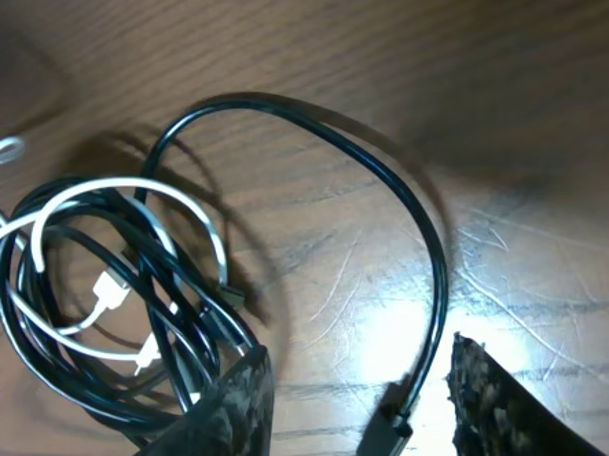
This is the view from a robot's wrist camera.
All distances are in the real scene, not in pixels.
[request] Give me the direct distance from the spot at pixel 296,434 to the spot at pixel 37,129.
[reply] 7.0 in
[request] Give me the direct distance from the spot at pixel 342,377 to the spot at pixel 579,113.
[reply] 5.0 in
[request] Give me the direct distance from the spot at pixel 91,231 to the spot at pixel 300,176.
[reply] 4.1 in
[request] Estimate the distance between the camera and the spot at pixel 37,129.
[reply] 8.4 in
[request] Compute the depth of the spot at pixel 303,427 in camera coordinates.
[reply] 7.4 in
[request] Depth check: which is nearer the camera, the spot at pixel 579,113 or the spot at pixel 91,231?
[reply] the spot at pixel 579,113
[request] Compute the depth of the spot at pixel 296,434 in camera coordinates.
[reply] 7.5 in
